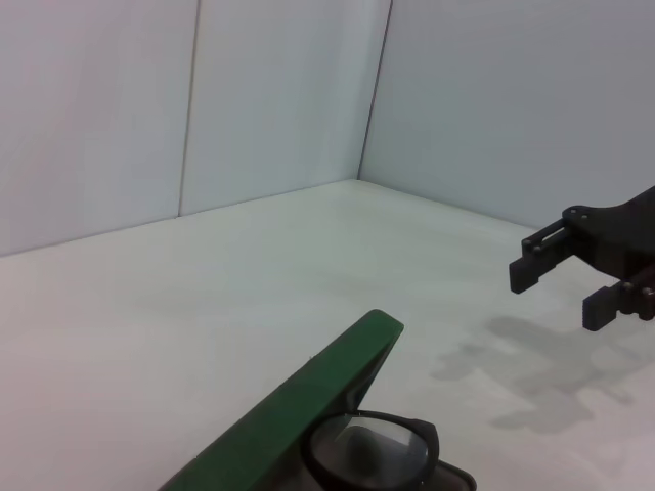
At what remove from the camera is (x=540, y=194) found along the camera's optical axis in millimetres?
799

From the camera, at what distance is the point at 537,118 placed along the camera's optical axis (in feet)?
2.55

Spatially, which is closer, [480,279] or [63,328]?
[63,328]

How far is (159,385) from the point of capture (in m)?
0.33

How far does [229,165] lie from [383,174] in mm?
319

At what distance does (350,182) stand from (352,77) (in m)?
0.15

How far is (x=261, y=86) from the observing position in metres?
0.62

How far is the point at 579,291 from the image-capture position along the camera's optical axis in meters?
0.61

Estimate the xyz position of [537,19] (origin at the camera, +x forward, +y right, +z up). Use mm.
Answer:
(750, 258, 273)

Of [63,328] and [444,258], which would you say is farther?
[444,258]

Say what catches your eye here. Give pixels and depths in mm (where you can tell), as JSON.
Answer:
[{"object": "lid", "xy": [307, 404], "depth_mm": 201}, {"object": "glasses", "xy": [368, 455]}]

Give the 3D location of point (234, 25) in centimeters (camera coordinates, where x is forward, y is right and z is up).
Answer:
(56.0, -7.7, 20.0)

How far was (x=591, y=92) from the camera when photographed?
74.6cm

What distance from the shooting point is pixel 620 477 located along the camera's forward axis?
1.077 feet

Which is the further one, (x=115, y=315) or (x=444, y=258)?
(x=444, y=258)

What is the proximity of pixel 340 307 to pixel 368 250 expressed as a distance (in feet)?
0.49

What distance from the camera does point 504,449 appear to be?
1.093 feet

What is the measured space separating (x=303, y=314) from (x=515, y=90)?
48.6 cm
